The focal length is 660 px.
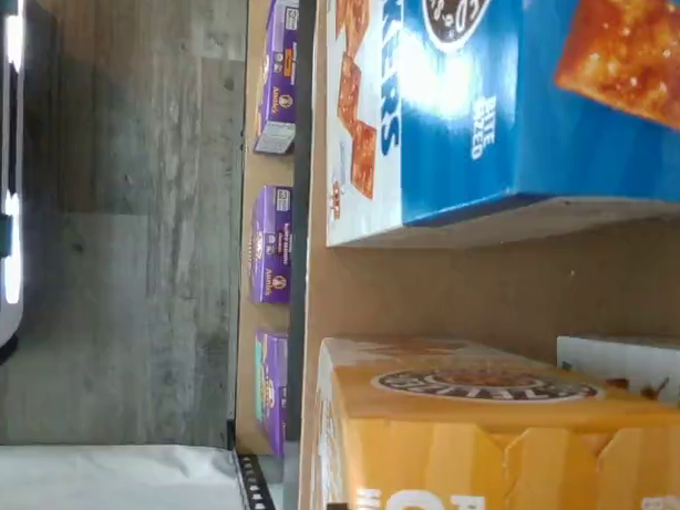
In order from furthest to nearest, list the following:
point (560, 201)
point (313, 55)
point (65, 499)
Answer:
point (65, 499), point (313, 55), point (560, 201)

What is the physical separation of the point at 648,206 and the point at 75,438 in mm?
991

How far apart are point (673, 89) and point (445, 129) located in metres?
0.056

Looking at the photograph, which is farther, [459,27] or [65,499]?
[65,499]

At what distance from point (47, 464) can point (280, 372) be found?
0.400 meters

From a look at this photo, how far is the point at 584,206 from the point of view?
15.2 centimetres

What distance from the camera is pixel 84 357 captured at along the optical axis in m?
0.991

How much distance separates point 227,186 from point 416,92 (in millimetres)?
873

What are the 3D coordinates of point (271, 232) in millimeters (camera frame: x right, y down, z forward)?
(-80, -26, 785)

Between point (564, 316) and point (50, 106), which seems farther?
point (50, 106)

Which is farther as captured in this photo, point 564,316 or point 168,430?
point 168,430

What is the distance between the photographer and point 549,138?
132 millimetres

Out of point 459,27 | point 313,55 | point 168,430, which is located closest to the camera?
point 459,27

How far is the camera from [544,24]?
5.24 inches

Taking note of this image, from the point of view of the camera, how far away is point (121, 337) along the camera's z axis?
1.002 meters

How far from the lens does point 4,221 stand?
2.144 ft

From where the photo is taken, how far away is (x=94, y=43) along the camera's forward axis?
1.019 meters

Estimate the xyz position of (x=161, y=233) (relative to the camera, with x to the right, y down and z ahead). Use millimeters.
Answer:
(-272, -32, 1022)

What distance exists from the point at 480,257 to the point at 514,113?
0.226 meters

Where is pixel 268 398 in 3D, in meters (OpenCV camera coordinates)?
(-0.089, 0.180, 0.833)

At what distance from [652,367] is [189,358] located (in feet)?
2.732

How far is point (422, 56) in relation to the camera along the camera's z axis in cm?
19.5

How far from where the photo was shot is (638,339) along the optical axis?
1.075 ft
